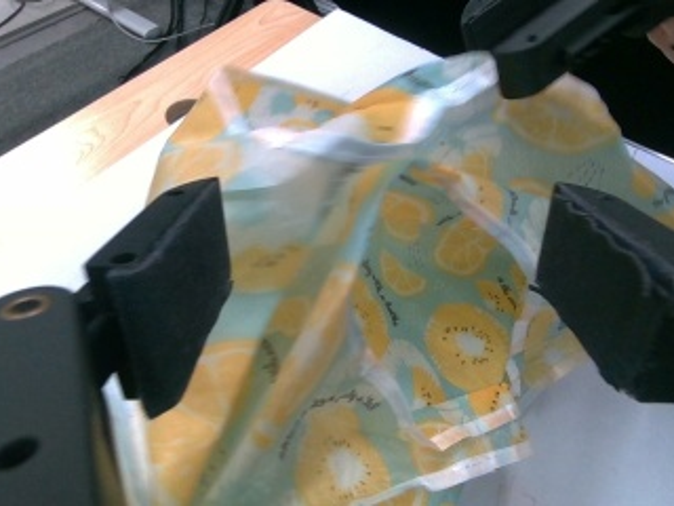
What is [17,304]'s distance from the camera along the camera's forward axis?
0.072 metres

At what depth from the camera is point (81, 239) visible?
0.355 meters

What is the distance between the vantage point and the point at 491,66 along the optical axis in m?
0.163

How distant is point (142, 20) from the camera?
1.550 m

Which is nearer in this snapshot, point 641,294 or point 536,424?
point 641,294

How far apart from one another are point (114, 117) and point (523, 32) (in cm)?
41.9

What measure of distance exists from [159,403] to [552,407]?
308 millimetres

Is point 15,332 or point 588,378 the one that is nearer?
point 15,332

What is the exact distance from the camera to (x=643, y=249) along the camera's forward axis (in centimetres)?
7.7

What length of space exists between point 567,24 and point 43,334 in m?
0.171

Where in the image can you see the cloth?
[413,254]

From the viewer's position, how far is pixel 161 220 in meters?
0.088

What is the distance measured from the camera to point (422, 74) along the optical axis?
0.548 ft

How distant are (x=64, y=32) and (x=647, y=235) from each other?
1.847m

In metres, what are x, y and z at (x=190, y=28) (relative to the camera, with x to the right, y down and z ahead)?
(-0.498, -0.766, 1.572)

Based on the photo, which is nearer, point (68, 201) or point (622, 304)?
point (622, 304)

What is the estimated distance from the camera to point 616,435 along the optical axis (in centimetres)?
30.9

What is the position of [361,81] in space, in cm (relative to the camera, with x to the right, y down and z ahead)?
(2.8, -19.3, 51.4)
